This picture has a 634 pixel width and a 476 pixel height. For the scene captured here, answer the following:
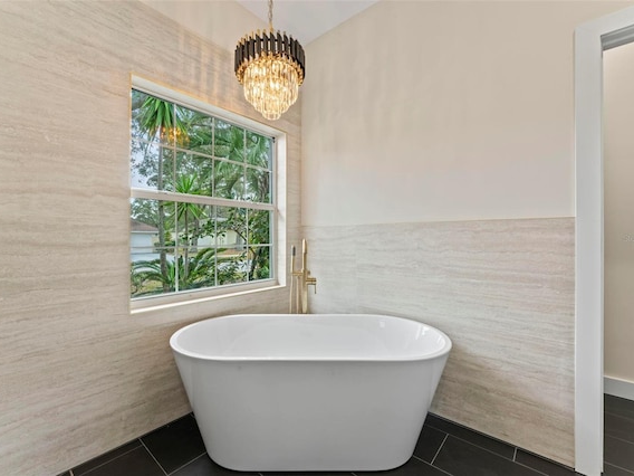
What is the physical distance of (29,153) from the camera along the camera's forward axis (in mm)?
1259

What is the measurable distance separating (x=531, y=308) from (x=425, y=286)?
557 millimetres

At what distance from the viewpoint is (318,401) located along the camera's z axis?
4.30ft

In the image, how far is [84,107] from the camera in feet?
4.66

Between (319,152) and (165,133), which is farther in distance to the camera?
(319,152)

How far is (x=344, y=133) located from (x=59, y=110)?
1.80 metres

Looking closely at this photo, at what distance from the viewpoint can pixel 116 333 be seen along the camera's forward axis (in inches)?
60.0

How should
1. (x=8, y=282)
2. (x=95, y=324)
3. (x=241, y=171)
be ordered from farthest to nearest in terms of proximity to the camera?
1. (x=241, y=171)
2. (x=95, y=324)
3. (x=8, y=282)

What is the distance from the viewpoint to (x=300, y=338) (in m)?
2.09

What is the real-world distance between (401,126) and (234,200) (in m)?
1.36

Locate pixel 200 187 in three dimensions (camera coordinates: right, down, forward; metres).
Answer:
(-0.86, -0.37, 2.05)

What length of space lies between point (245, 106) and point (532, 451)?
2.82 metres

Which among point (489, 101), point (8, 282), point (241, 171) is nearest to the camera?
point (8, 282)

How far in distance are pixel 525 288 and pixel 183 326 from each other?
2043 millimetres

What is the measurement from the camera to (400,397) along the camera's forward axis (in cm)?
133

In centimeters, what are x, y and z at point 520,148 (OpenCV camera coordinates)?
(112, -50, 162)

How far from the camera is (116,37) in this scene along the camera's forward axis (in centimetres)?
153

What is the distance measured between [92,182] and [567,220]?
2.45 metres

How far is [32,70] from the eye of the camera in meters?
1.27

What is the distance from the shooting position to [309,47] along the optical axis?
8.41 feet

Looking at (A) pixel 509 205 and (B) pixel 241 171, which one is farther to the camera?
(B) pixel 241 171

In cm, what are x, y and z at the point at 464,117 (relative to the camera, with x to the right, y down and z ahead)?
(91, -74, 180)
